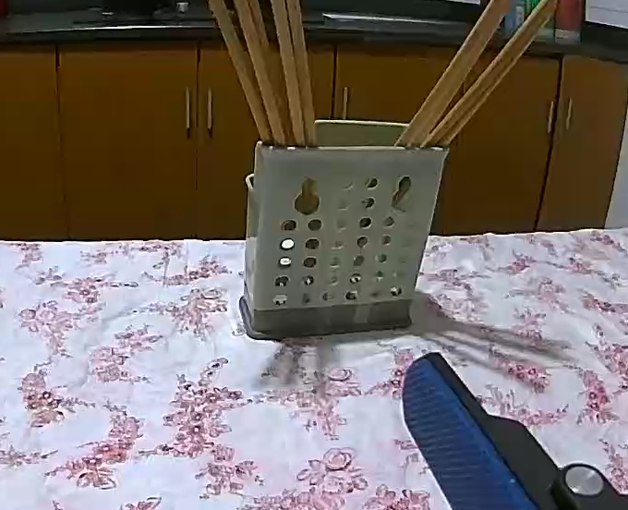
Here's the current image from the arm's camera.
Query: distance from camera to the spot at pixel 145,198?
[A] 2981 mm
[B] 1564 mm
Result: B
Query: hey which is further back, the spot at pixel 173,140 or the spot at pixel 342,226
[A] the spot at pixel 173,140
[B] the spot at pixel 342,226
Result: A
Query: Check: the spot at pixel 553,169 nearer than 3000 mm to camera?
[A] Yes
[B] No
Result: A
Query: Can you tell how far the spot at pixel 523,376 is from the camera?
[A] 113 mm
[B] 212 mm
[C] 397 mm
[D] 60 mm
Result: C
